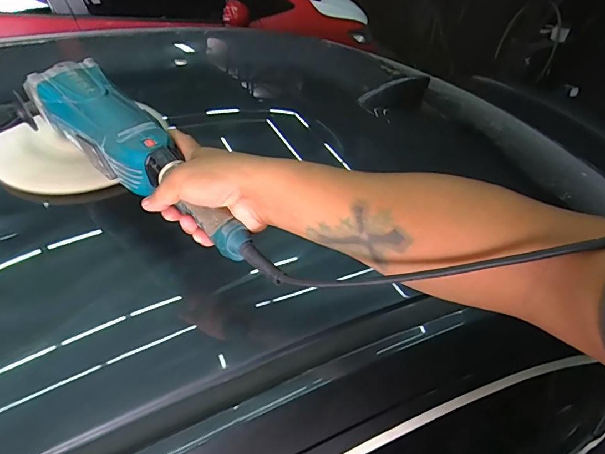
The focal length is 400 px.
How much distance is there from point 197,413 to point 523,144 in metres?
1.35

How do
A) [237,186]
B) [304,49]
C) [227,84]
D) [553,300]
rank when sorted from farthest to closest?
1. [227,84]
2. [304,49]
3. [237,186]
4. [553,300]

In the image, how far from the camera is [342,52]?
4.772 ft

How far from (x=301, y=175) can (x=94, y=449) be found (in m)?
0.31

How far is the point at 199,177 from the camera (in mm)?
356

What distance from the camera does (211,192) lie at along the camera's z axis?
356 mm

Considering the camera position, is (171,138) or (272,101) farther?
(272,101)

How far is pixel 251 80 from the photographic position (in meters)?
2.23

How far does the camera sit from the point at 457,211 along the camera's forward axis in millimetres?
292

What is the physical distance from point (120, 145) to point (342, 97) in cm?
134.5

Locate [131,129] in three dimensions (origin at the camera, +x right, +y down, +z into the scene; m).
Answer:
(-0.180, -0.104, 0.439)

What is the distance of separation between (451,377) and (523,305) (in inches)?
9.78

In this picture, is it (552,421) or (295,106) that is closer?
(552,421)

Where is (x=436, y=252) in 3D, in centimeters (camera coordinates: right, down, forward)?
(10.1, 1.9, 29.7)

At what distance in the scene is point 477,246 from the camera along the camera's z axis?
0.28m

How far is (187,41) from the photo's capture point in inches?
103.99

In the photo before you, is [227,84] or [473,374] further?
[227,84]

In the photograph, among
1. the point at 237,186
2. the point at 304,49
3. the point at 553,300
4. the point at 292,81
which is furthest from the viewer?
the point at 292,81

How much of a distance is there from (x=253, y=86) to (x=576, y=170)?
163.1 centimetres

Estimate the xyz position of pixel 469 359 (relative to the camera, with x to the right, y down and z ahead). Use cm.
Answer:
(21.0, 16.6, 49.2)

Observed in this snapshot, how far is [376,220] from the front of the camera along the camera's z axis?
1.036 ft

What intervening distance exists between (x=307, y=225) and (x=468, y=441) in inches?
30.05

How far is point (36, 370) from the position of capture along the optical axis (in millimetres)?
497
